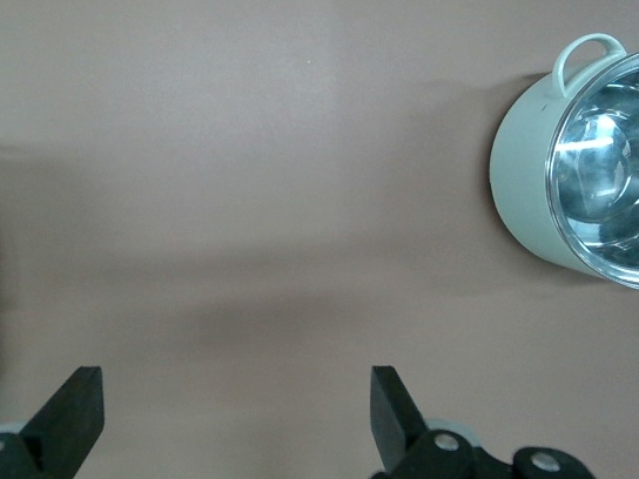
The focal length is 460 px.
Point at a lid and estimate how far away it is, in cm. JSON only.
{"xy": [593, 175], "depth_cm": 52.5}
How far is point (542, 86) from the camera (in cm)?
49.3
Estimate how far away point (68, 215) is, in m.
0.565
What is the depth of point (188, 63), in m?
0.547
